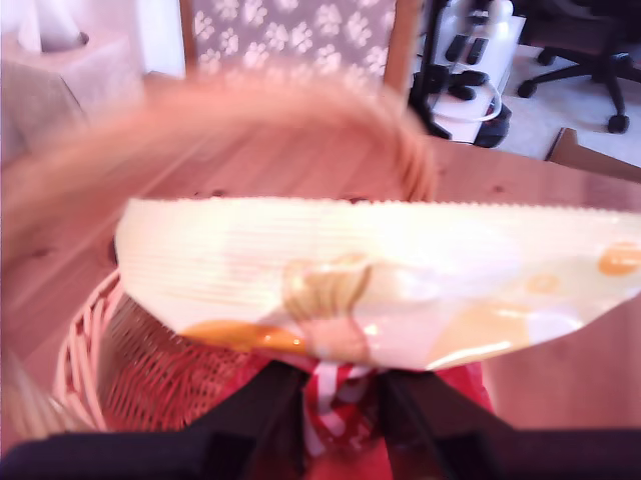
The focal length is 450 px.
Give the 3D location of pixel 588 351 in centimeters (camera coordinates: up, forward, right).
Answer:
(-8.0, 34.5, 19.8)

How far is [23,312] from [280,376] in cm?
35.7

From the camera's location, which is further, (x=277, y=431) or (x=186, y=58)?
(x=186, y=58)

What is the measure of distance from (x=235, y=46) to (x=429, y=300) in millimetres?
598

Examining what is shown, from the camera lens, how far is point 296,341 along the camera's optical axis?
9.8 centimetres

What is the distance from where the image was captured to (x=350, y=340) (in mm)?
97

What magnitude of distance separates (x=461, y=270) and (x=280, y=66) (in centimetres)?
56.2

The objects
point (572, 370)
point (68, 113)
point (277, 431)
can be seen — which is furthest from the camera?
point (68, 113)

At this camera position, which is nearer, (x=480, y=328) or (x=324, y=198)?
(x=480, y=328)

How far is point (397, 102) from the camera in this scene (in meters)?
0.56

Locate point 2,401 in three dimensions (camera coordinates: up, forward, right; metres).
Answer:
(-0.109, 0.315, -0.226)

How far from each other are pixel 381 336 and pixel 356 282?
0.01 metres

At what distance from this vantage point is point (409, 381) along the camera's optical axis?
0.10 meters

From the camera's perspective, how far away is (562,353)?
34.3 centimetres

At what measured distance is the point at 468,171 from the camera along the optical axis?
19.86 inches

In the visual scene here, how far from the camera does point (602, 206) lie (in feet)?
1.52

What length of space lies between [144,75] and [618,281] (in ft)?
2.34

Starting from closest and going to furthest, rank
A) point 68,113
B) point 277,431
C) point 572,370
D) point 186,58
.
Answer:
point 277,431, point 572,370, point 68,113, point 186,58

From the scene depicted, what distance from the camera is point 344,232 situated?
0.308 ft

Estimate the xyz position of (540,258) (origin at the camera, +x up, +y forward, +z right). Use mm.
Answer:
(-3, 89, 42)

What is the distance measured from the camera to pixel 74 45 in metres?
0.45

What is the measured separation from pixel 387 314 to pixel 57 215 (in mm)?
454

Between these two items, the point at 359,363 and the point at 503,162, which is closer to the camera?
the point at 359,363
